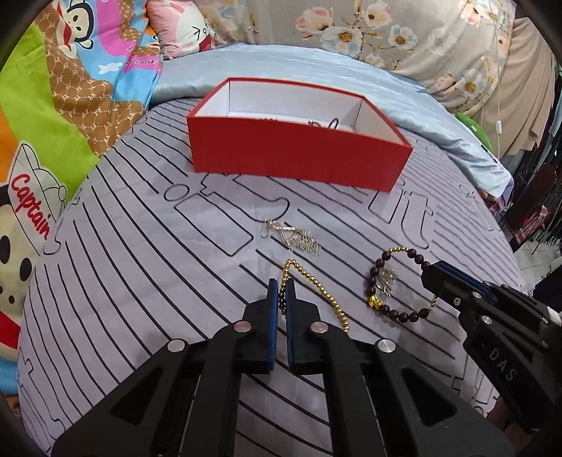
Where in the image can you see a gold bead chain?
(322, 290)

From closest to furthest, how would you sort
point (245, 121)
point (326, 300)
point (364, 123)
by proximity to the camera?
point (326, 300) < point (245, 121) < point (364, 123)

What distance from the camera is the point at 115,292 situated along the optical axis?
0.404 feet

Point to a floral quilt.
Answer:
(386, 31)

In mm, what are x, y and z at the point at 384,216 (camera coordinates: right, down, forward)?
(108, -12, 207)

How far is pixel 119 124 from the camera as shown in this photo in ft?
0.927

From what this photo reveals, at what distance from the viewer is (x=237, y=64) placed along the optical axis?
46.3cm

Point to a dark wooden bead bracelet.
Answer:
[378, 266]

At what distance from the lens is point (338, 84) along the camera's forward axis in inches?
17.33

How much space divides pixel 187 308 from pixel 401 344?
0.522 ft

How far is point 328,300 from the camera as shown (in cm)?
14.7

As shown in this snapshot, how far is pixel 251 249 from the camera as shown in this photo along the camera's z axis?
0.166 metres

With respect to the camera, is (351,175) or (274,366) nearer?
(274,366)

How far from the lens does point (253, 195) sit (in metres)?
0.201

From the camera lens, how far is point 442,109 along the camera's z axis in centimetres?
74.9

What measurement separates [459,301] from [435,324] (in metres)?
0.062

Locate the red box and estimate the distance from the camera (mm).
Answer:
(299, 158), 202 mm

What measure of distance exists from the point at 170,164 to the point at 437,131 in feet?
1.898

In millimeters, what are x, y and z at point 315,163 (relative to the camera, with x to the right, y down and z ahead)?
(34, -64, 205)

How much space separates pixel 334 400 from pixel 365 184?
21.8 cm

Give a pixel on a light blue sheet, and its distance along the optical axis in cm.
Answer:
[421, 116], 44.5 cm

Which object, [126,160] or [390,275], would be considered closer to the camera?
[390,275]
